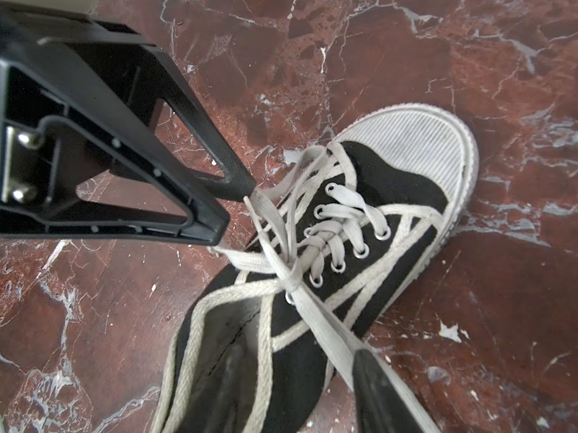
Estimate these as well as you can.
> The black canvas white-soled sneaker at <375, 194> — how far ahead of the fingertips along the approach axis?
3.6 in from the fingertips.
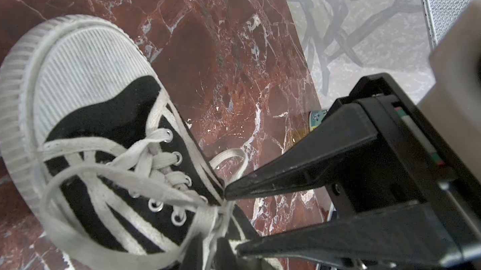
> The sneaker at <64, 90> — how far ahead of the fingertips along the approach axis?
1.7 in from the fingertips.
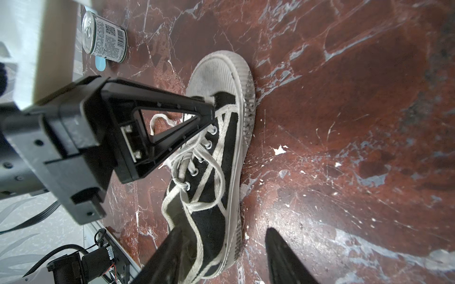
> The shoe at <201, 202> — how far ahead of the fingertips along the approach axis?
1.7 in from the fingertips.
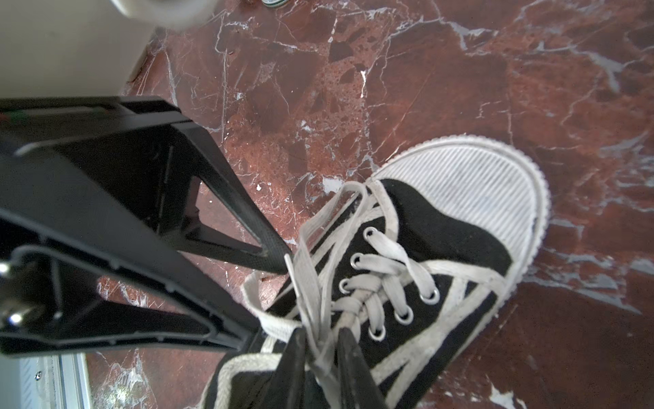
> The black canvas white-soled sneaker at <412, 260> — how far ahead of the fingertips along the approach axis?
1.1 in from the fingertips.
